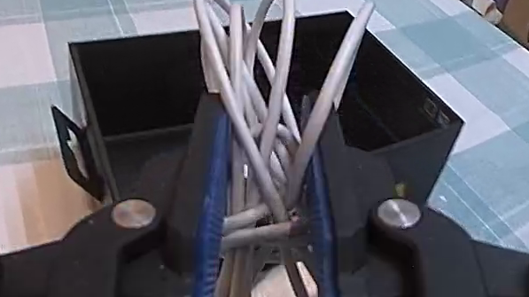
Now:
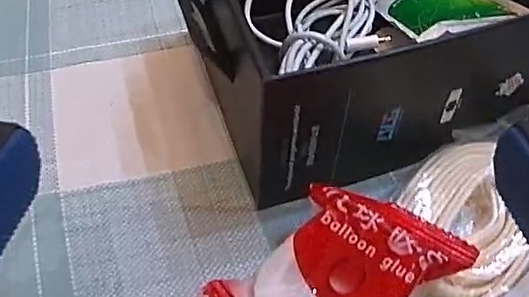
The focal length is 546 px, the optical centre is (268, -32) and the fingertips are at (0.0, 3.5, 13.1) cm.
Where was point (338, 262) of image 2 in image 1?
out of view
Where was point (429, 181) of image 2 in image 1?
out of view
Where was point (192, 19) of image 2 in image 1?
[67, 146]
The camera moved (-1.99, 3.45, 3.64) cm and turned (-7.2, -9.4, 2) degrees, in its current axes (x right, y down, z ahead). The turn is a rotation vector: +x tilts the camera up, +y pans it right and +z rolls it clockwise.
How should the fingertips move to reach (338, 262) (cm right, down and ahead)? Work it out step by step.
Match in image 1: out of view, so can't triangulate
Estimated depth ≈ 15.2 cm
Right of the camera ≈ 2.2 cm
Down from the camera ≈ 9.2 cm
Offset = (right, down, depth) - fingertips = (2.2, 9.2, 15.2) - (0.0, 3.5, 13.1) = (2.2, 5.7, 2.1) cm
Between the fingers? no
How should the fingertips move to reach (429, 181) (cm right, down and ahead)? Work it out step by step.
Match in image 1: out of view, so can't triangulate
Estimated depth ≈ 18.9 cm
Right of the camera ≈ 6.1 cm
Down from the camera ≈ 8.1 cm
Offset = (right, down, depth) - fingertips = (6.1, 8.1, 18.9) - (0.0, 3.5, 13.1) = (6.1, 4.6, 5.8) cm
Between the fingers? no
